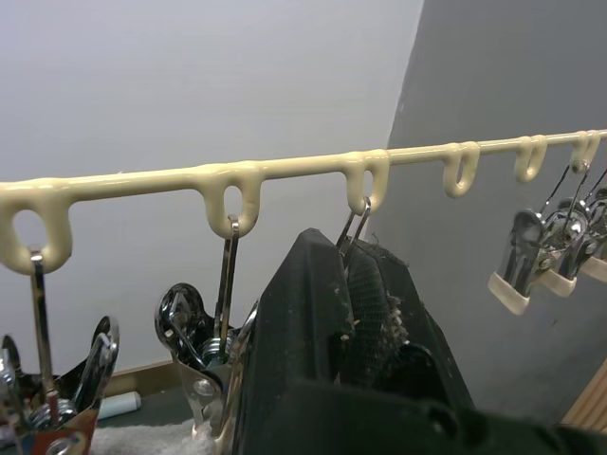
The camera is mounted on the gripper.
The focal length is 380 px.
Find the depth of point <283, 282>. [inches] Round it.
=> It's about 3 inches away.
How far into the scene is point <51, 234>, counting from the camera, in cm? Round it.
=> 9 centimeters from the camera.
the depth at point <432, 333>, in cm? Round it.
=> Roughly 7 centimeters from the viewpoint.
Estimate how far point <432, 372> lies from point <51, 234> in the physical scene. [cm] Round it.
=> Roughly 9 centimeters in a straight line.
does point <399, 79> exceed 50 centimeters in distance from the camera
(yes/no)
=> yes
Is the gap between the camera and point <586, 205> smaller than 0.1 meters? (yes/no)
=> no
